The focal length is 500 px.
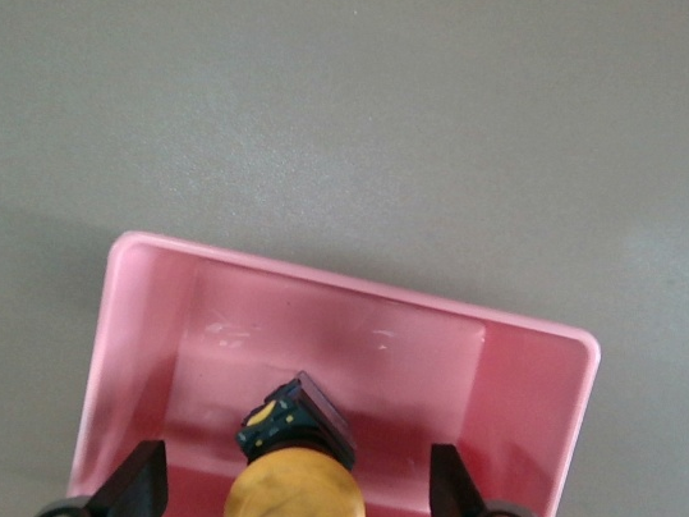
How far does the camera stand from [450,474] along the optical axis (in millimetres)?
129

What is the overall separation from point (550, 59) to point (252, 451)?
0.196 meters

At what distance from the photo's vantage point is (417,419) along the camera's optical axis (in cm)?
21.5

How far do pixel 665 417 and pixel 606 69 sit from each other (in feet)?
0.516

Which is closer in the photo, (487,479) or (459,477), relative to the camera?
(459,477)

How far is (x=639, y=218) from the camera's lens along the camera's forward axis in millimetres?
218

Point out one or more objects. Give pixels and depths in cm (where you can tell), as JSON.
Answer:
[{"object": "yellow button", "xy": [295, 515], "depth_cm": 13.0}, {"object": "pink bin", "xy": [345, 297]}]

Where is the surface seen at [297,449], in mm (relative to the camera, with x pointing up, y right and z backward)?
(-54, -13, -138)

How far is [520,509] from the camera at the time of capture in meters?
0.109

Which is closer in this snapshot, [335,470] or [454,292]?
[335,470]

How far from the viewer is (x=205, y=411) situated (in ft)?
0.680

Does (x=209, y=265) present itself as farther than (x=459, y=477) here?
Yes

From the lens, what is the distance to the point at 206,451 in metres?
0.208

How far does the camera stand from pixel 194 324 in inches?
8.09

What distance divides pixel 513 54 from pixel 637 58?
0.054 m

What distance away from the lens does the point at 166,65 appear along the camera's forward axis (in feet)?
0.659

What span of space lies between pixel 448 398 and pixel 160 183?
0.153 meters

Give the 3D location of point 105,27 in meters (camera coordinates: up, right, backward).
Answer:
(0.092, -0.096, -0.198)
